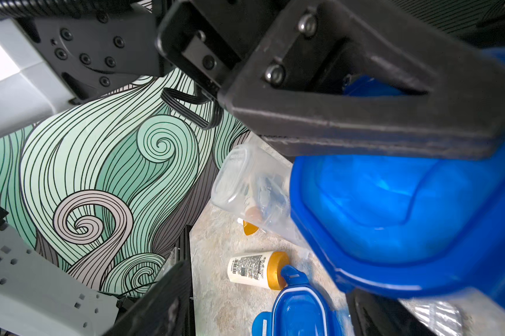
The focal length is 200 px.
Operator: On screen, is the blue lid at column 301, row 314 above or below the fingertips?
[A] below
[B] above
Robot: [A] below
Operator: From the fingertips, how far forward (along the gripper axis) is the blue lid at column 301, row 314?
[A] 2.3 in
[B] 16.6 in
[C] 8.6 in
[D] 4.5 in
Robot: [A] 2.3 in
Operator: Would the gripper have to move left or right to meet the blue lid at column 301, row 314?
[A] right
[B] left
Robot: [A] right
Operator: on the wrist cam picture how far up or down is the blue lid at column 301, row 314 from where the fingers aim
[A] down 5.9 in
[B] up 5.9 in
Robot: [A] down 5.9 in
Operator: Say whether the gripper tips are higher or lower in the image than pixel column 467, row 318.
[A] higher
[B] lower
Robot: [A] higher
